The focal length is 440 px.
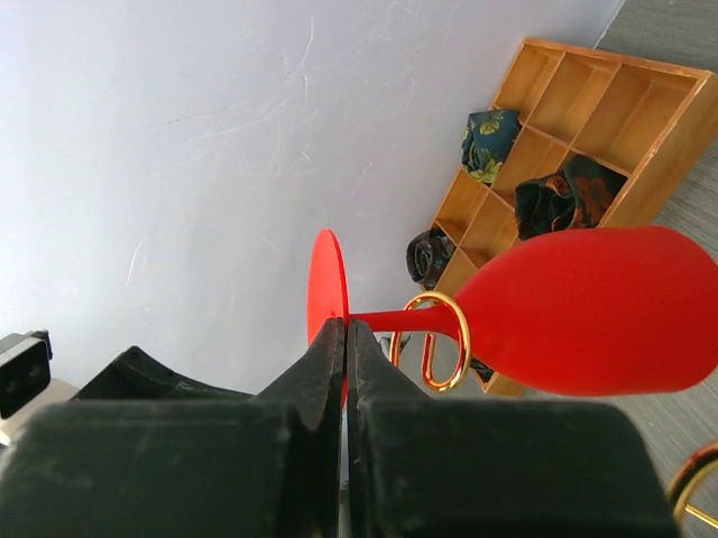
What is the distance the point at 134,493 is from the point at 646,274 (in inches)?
7.97

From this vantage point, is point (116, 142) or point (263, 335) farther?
point (263, 335)

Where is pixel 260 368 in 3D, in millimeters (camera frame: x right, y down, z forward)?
(-170, 174, 812)

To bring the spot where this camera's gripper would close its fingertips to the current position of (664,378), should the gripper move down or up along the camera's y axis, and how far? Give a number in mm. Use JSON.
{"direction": "down", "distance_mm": 24}

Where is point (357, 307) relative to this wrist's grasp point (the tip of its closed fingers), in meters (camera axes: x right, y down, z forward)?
(0.010, 0.040, 0.612)

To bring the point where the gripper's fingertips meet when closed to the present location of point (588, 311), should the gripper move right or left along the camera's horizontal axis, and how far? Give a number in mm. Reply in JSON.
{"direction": "right", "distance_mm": 96}

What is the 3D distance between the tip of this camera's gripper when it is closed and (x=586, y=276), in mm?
105

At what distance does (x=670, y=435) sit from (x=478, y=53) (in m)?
0.452

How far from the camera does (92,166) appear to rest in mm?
538

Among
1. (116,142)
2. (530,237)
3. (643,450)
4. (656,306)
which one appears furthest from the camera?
(116,142)

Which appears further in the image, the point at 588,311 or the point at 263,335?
the point at 263,335

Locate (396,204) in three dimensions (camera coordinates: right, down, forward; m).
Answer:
(0.064, -0.102, 0.648)

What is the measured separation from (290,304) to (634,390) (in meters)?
0.591

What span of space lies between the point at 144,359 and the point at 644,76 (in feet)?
1.694

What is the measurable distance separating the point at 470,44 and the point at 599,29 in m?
0.145

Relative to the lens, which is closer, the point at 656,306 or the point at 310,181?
the point at 656,306

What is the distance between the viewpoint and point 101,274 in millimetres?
632

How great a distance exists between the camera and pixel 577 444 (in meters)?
0.033

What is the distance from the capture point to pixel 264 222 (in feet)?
2.059

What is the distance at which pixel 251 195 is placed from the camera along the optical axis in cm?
60.0

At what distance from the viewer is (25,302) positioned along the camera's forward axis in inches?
25.10

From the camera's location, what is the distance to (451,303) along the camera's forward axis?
18.5 centimetres

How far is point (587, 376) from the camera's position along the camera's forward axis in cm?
17.7

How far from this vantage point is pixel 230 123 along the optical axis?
0.536 m

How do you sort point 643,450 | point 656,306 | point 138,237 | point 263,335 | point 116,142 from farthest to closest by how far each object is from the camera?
point 263,335
point 138,237
point 116,142
point 656,306
point 643,450

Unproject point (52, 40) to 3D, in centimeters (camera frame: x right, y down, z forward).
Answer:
(-31.2, -24.2, 45.3)

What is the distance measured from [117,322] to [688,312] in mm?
724
